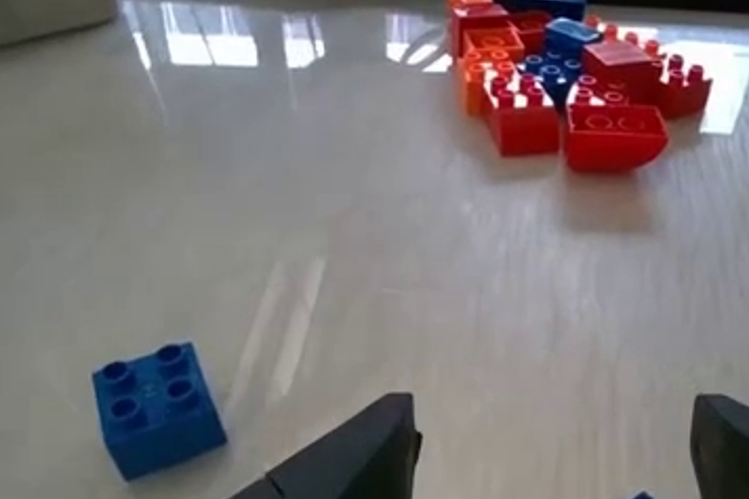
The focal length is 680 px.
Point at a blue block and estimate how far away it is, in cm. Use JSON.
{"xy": [156, 407], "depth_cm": 20.4}
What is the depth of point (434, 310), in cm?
26.9
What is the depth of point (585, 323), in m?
0.266
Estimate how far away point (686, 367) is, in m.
0.251
